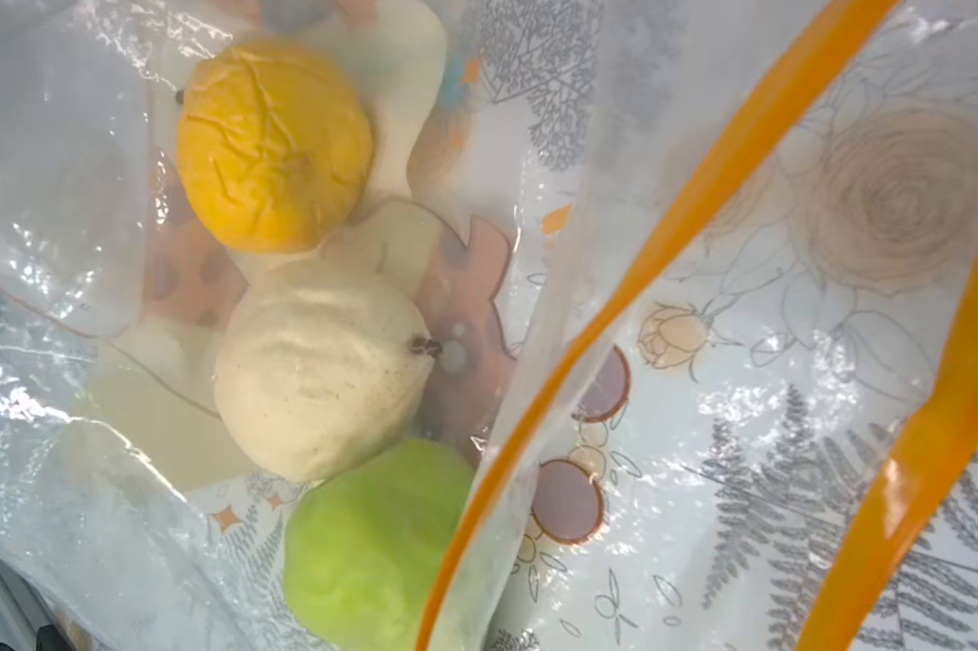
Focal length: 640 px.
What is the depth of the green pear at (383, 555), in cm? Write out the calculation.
Physical size ~ 4.7 cm
Opposite edges: (289, 525), (436, 573)
Size in pixels = sqrt((436 - 289)**2 + (573 - 525)**2) = 155 px
Depth = focal length * physical size / size in pixels = 640 * 4.7 / 155 = 19.4 cm
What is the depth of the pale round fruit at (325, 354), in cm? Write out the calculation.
Physical size ~ 6.7 cm
Opposite edges: (279, 474), (360, 268)
Size in pixels = sqrt((360 - 279)**2 + (474 - 268)**2) = 221 px
Depth = focal length * physical size / size in pixels = 640 * 6.7 / 221 = 19.4 cm
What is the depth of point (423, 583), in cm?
19.1
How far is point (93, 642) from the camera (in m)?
0.458
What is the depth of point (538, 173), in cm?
20.7
